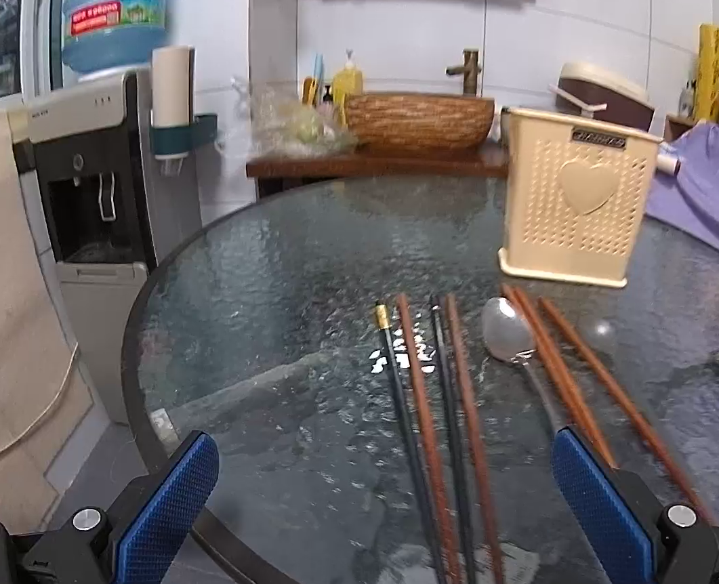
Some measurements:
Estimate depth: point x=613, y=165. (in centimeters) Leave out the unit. 30.6
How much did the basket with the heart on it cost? Can't tell from the photo
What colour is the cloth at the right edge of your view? Purple
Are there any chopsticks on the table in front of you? Yes, several chopsticks are lying on the table.
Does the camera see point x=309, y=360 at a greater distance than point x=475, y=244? No
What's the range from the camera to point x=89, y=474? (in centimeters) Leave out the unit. 91.6
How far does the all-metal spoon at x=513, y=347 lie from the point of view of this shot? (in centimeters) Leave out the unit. 26.6
